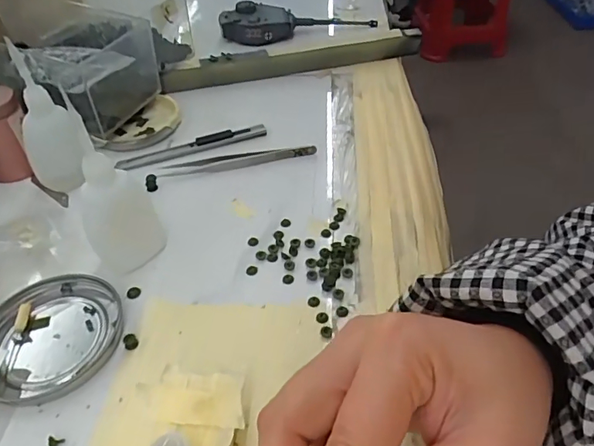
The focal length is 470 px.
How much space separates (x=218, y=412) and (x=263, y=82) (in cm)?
35.8

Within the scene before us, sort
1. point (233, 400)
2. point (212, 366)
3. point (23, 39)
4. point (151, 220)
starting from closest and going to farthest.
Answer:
point (233, 400)
point (212, 366)
point (151, 220)
point (23, 39)

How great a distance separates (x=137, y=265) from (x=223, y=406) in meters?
0.14

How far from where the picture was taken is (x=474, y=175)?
1852 millimetres

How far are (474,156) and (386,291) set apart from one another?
1721 mm

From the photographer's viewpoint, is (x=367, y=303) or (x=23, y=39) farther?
(x=23, y=39)

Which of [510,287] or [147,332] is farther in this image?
[147,332]

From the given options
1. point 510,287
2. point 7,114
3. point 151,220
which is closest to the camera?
point 510,287

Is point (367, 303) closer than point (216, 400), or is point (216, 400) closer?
point (216, 400)

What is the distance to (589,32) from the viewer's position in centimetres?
222.5

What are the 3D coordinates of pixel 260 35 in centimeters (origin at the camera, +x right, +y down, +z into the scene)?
(-4.2, -21.9, 54.3)

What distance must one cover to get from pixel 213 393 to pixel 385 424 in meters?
0.10

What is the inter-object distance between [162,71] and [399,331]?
15.58 inches

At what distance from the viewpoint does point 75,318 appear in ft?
0.98

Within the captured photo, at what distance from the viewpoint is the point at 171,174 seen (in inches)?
15.22

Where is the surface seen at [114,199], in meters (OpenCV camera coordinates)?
(-0.111, -0.015, 0.298)

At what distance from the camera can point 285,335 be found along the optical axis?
0.927ft

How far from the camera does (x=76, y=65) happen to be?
0.44 meters

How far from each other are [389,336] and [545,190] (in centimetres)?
194.3

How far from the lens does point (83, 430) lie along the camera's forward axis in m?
0.25

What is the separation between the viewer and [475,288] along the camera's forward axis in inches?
7.91

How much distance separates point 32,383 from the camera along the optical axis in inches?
10.65

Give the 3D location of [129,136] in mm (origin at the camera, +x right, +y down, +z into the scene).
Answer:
(-151, -79, 434)
